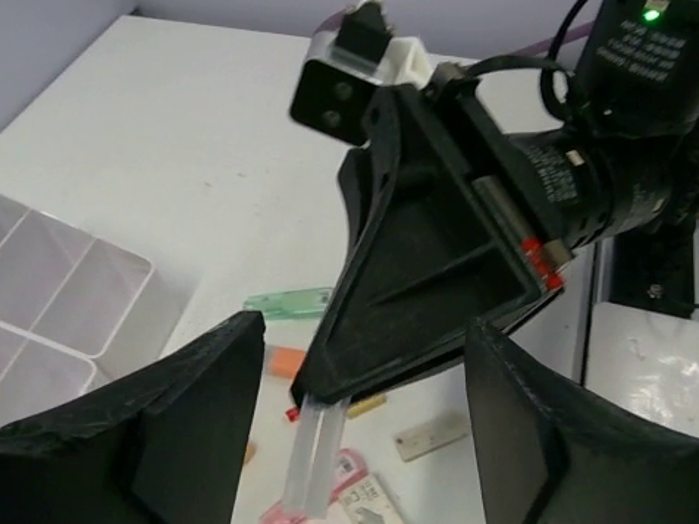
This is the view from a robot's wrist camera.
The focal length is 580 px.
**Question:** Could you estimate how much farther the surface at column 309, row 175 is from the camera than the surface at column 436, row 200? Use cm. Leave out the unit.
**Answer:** 41

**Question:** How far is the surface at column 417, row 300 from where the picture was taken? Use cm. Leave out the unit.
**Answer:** 19

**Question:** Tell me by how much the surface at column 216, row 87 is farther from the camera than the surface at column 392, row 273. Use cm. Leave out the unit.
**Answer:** 54

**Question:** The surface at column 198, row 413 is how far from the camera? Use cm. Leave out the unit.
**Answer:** 10

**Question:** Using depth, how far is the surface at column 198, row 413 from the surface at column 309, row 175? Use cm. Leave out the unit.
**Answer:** 54

